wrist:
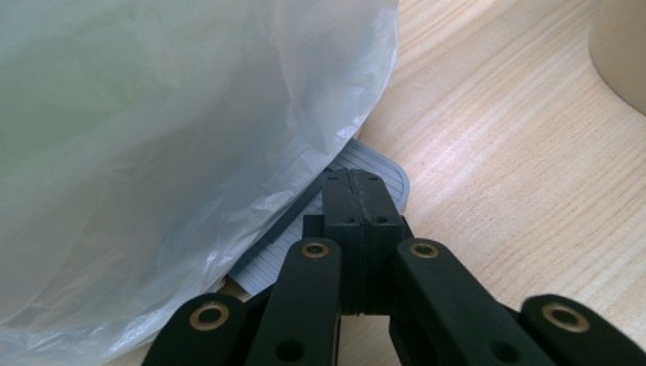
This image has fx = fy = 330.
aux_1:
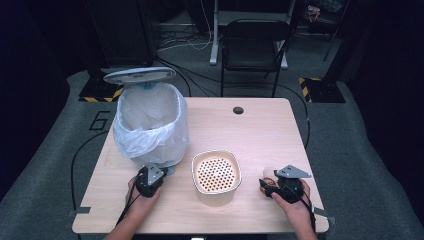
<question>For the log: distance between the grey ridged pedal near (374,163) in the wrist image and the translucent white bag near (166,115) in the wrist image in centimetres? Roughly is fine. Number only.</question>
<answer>7</answer>
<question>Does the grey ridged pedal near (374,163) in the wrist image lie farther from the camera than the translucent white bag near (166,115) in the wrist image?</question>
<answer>Yep</answer>
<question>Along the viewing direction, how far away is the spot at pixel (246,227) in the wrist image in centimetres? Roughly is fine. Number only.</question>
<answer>9</answer>
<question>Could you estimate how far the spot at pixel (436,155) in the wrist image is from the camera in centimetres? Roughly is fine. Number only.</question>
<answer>14</answer>
